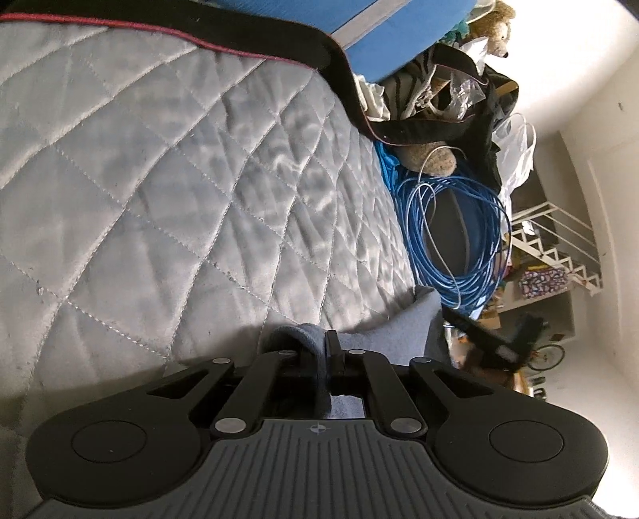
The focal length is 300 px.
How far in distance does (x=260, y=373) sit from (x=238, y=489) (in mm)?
52

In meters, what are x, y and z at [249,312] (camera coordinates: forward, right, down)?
(0.137, -0.032, 0.020)

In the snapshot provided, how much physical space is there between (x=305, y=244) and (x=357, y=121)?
0.884 ft

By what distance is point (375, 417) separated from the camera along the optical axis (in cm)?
6.7

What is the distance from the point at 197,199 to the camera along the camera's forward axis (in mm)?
130

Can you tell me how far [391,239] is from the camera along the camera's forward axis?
379 mm

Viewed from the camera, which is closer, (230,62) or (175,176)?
(175,176)

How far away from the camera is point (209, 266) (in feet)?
0.410

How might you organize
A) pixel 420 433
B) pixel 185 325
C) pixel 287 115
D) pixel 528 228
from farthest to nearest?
pixel 528 228 > pixel 287 115 > pixel 185 325 > pixel 420 433

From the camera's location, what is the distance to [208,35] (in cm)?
14.9

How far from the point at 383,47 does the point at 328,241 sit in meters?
0.314

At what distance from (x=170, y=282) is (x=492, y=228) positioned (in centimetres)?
62.0

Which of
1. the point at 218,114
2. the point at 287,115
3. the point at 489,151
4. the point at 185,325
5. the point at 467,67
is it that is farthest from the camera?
the point at 489,151

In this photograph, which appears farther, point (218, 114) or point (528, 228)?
point (528, 228)

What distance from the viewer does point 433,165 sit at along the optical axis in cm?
48.2

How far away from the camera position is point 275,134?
200 mm

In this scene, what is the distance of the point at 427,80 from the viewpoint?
39.3 cm

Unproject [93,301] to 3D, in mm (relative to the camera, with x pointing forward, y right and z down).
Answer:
(76, -72, 10)

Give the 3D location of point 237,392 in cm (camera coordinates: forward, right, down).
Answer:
(7.5, -2.2, 3.3)

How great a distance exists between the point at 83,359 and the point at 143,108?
11.4 cm

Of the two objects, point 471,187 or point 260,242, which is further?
point 471,187

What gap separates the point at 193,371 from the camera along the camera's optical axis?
90mm

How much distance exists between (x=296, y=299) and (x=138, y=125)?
0.412ft
